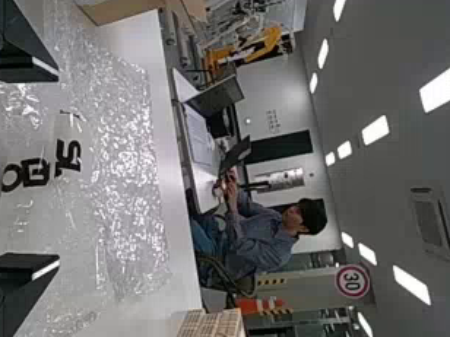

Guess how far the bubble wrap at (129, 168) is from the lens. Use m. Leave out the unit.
0.34
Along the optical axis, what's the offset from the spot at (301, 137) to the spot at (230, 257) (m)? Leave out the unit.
-8.16
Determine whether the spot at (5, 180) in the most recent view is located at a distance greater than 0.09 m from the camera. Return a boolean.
true
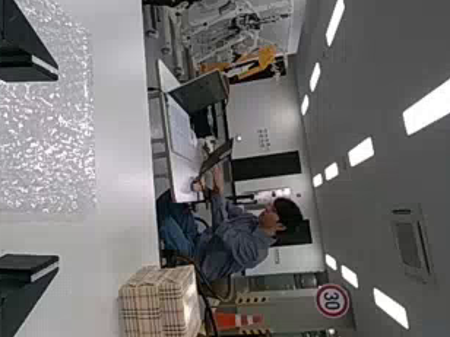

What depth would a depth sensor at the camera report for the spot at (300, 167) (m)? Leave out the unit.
8.82
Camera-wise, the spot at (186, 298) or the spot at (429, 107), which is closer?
spot at (186, 298)
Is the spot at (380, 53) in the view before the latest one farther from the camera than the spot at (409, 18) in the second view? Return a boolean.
true
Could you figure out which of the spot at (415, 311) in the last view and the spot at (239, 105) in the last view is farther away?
spot at (239, 105) in the last view
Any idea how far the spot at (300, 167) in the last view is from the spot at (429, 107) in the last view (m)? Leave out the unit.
5.68
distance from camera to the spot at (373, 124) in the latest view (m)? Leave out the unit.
4.81
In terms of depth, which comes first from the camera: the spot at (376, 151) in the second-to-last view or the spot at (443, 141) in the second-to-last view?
spot at (443, 141) in the second-to-last view
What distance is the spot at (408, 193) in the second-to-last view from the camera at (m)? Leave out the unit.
4.58
